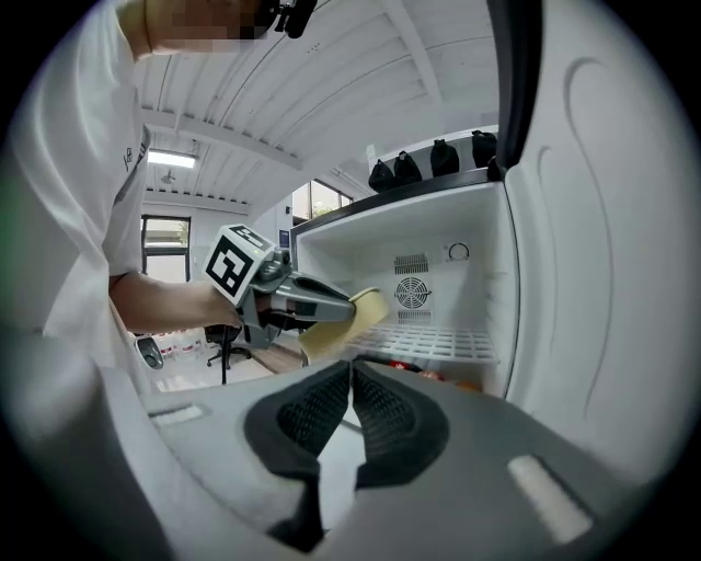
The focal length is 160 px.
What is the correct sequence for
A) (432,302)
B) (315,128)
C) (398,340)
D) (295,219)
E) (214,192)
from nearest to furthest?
(398,340), (432,302), (315,128), (214,192), (295,219)

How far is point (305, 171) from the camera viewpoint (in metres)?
2.17

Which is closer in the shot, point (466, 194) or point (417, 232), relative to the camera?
point (466, 194)

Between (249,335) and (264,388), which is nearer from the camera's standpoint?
(264,388)

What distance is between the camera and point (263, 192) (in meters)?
2.78

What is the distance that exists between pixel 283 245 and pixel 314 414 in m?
4.47

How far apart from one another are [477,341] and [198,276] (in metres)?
3.46

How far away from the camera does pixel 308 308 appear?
18.8cm

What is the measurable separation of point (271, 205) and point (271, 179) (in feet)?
2.04

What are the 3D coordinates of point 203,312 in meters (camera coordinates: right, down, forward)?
(-0.202, 0.046, 0.178)

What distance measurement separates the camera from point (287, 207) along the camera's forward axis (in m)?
4.10

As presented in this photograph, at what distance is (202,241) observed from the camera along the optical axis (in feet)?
8.35

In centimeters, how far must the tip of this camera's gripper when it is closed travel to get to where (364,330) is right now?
11.2

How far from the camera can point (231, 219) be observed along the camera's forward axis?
2981 mm

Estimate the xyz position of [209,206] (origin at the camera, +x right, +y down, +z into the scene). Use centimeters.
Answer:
(-280.7, -142.7, 251.3)

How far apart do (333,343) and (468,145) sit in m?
1.15

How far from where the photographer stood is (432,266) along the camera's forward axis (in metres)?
0.39

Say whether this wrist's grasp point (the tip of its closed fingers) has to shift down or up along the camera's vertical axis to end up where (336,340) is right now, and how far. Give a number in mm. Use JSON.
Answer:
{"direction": "down", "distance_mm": 31}

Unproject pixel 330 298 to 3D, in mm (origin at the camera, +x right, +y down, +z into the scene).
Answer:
(-27, 25, 203)

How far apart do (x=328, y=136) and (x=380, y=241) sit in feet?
7.08

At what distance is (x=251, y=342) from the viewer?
19.9cm

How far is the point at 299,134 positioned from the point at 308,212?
132.66 inches

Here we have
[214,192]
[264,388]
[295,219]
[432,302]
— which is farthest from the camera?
[295,219]

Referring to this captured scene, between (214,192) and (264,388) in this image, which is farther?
(214,192)

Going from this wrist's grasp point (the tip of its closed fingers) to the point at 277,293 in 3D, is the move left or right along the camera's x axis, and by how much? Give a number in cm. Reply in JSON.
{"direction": "left", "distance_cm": 7.7}

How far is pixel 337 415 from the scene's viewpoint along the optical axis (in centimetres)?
8.5

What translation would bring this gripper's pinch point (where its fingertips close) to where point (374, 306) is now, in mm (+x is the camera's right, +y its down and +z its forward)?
(37, -16, 114)
